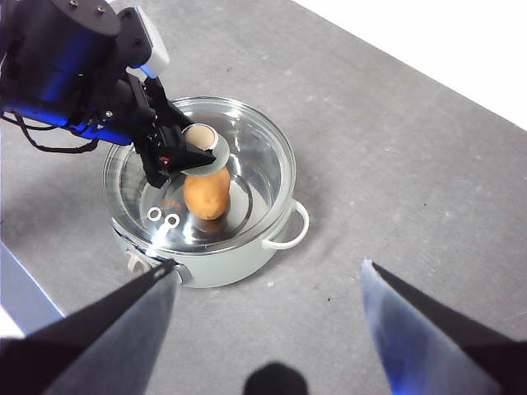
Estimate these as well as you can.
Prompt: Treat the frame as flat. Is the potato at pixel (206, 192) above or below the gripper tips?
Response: In the frame, the potato at pixel (206, 192) is above the gripper tips.

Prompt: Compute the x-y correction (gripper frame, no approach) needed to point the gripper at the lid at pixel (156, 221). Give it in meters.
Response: In the gripper's frame, pointing the fingers straight at the lid at pixel (156, 221) calls for a shift of 0.141 m to the left and 0.126 m down.

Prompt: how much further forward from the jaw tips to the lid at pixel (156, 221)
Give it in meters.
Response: 0.307 m ahead.

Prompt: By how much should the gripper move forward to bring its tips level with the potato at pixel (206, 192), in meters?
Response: It's 0.344 m.

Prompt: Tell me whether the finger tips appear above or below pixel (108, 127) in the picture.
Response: The finger tips appear below pixel (108, 127) in the picture.

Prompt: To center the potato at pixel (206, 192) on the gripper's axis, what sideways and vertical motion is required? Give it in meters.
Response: Move 0.084 m to the left and 0.101 m down.

